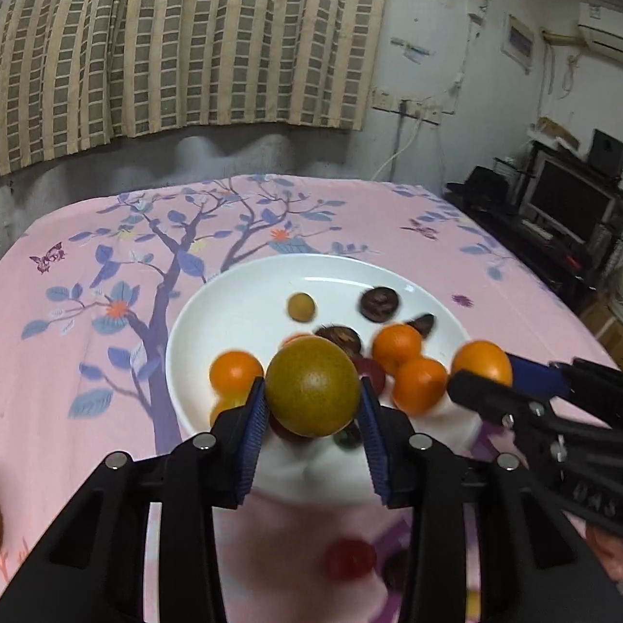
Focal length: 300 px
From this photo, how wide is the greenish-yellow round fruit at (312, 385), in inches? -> Roughly 1.6 inches.
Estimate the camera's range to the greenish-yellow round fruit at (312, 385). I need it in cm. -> The camera is 11.6 centimetres from the greenish-yellow round fruit at (312, 385).
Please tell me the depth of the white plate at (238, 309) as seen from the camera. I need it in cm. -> About 27.3 centimetres from the camera.
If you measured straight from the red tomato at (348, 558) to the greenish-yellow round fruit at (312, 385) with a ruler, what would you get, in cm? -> approx 10.7 centimetres
